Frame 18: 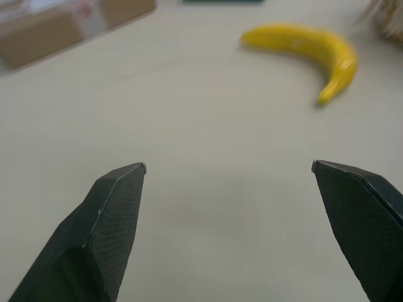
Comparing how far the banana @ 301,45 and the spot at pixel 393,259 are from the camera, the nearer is the spot at pixel 393,259.
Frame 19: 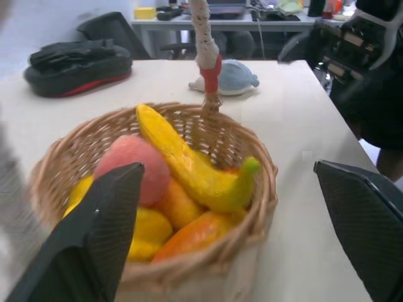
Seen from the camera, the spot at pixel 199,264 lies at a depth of 12.4 cm.
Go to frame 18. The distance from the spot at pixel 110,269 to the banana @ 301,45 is 27.8 cm.
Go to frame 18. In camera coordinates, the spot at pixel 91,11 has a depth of 38.8 cm.
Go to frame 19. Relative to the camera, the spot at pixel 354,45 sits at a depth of 23.3 cm.
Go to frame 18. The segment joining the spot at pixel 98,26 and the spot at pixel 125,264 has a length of 43.5 cm.
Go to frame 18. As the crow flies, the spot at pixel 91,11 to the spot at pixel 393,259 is 46.7 cm.
